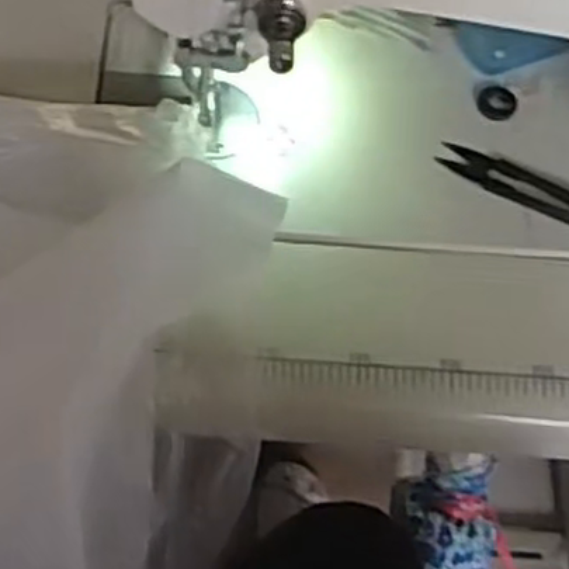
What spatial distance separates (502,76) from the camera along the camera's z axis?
0.671 metres

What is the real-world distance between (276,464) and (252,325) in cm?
67.6

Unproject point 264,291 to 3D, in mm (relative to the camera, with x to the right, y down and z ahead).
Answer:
(-11, 4, 539)

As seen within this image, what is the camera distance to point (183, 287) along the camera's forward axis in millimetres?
527

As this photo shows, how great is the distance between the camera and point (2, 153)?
543mm

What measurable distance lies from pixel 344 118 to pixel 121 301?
8.01 inches

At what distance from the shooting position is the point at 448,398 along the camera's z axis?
557 millimetres

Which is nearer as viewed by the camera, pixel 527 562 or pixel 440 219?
pixel 440 219

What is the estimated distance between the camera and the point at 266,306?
539 mm

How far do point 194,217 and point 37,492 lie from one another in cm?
16.6

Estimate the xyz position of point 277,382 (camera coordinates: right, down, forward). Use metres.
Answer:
(-0.004, 0.054, 0.542)

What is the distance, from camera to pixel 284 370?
21.35 inches

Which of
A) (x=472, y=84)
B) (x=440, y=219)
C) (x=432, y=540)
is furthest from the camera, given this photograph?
(x=432, y=540)

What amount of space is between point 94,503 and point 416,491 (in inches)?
13.06

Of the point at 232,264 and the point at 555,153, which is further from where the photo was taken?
the point at 555,153

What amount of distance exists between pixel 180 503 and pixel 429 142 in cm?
27.3

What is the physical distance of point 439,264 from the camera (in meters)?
0.562

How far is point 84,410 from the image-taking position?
50.9cm

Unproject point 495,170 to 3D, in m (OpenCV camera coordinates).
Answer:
(0.129, -0.069, 0.629)

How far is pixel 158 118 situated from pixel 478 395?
9.39 inches

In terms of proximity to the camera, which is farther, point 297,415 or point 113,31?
point 113,31

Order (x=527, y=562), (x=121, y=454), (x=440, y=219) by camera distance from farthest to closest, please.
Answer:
(x=527, y=562) > (x=440, y=219) > (x=121, y=454)

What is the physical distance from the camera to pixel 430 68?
2.182 feet
